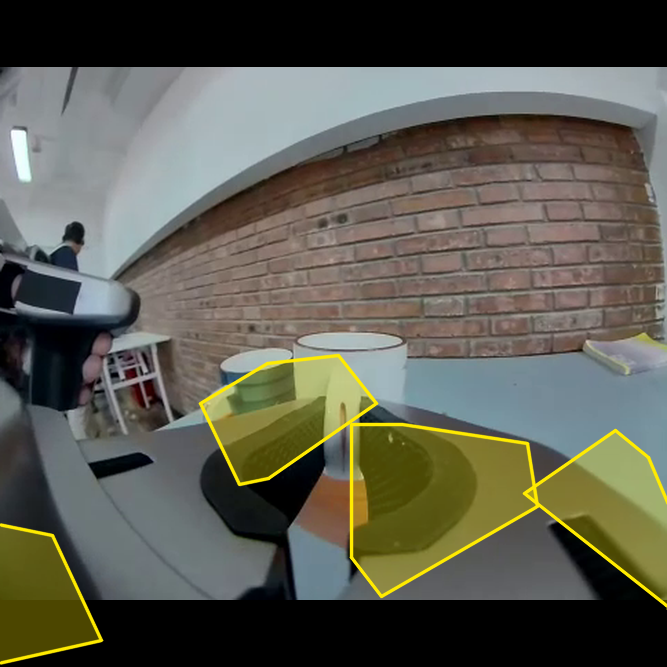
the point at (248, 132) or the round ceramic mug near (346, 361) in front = round ceramic mug near (346, 361)
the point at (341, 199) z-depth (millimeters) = 554
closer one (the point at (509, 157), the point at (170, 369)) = point at (509, 157)
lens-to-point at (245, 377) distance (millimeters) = 172
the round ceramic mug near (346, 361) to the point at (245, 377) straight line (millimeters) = 102
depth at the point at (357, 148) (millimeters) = 485
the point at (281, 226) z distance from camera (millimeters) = 671
